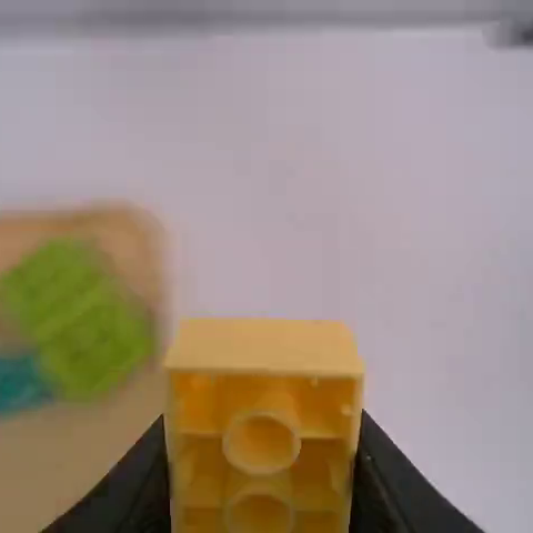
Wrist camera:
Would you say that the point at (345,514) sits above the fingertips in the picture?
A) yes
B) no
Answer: B
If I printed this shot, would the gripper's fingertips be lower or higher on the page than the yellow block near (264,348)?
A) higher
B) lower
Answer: B
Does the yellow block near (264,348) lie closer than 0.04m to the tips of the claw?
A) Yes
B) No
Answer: A
